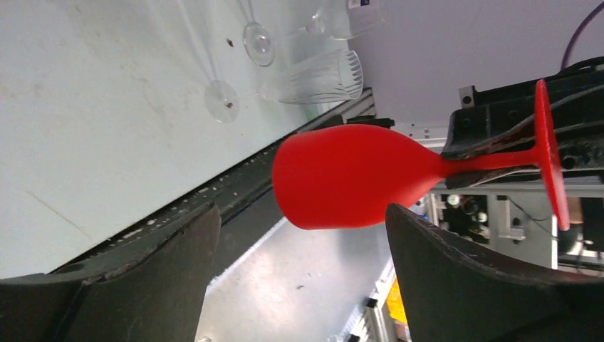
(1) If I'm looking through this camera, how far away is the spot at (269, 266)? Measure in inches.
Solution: Approximately 20.0 in.
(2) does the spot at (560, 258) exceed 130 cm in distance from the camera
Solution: No
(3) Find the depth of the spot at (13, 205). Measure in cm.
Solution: Its depth is about 25.6 cm.
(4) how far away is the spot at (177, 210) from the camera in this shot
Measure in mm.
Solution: Maybe 376 mm.
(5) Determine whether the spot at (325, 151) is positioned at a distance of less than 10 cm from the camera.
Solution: No
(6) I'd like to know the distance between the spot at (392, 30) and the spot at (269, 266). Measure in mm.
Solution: About 637 mm.
